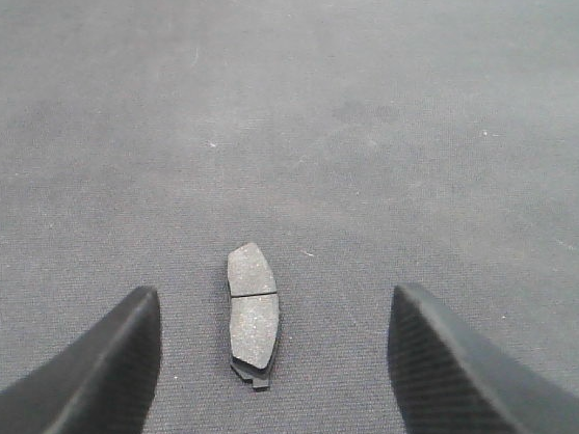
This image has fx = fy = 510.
Between the surface at (498, 81) and the surface at (224, 197), the greater distance from the camera belongs to the surface at (498, 81).
distance from the surface at (326, 56) to the surface at (420, 218) is roughly 28.0 centimeters
The depth at the surface at (267, 431) is 31.1 centimeters.
